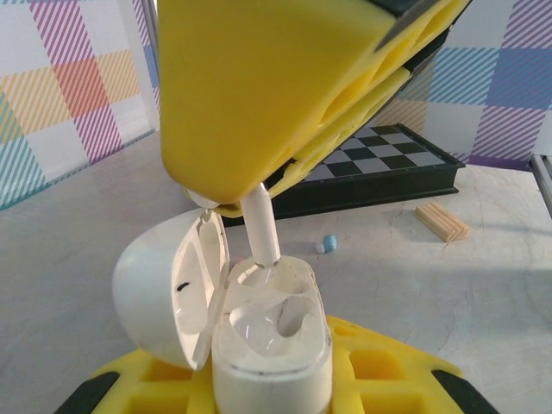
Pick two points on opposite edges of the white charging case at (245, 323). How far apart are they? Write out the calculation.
True size ≈ 4.2 cm
Opposite edges: (139, 237), (330, 392)
Size in pixels = √((330 - 139)² + (392 - 237)²) = 246 px
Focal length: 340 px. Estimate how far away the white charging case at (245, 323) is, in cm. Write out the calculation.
Depth = focal length × true size / size in pixels = 340 × 4.2 / 246 = 5.8 cm
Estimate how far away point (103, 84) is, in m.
0.645
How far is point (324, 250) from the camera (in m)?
0.379
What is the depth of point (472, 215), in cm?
42.5
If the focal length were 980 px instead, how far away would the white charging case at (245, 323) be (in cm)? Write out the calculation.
Depth = focal length × true size / size in pixels = 980 × 4.2 / 246 = 16.7 cm
